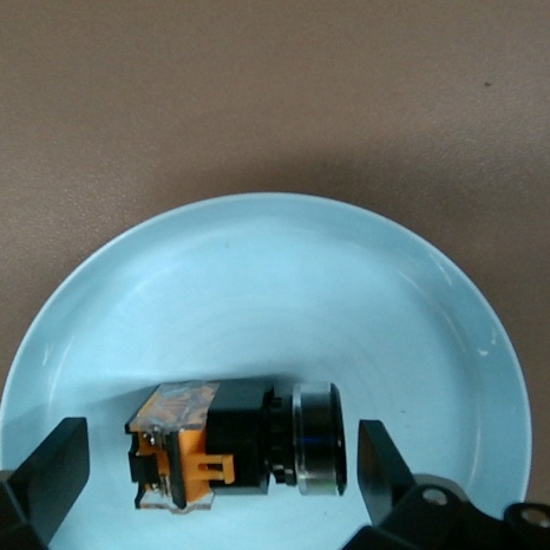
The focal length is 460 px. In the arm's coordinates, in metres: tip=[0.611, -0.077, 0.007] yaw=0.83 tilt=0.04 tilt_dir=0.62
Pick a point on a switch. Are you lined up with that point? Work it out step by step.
Switch: at (223, 445)
Where the gripper would land: (222, 444)
Offset right in the picture ≈ 0.001 m
Offset up in the picture ≈ 0.013 m
Picture right, in the arm's axes = (cos(yaw), sin(yaw)) = (cos(0.83), sin(0.83)) = (0.675, 0.738)
Picture up, in the arm's axes = (-sin(yaw), cos(yaw)) = (-0.738, 0.675)
Move = offset right × picture right + offset up × picture up = 0.001 × (0.675, 0.738) + 0.013 × (-0.738, 0.675) = (-0.009, 0.010) m
Target = tip + move = (0.611, -0.077) + (-0.009, 0.010) = (0.602, -0.067) m
Length of the move = √((-0.009)² + 0.010²) = 0.013 m
Lined up (within 0.02 m)? 0.013 < 0.02, so yes
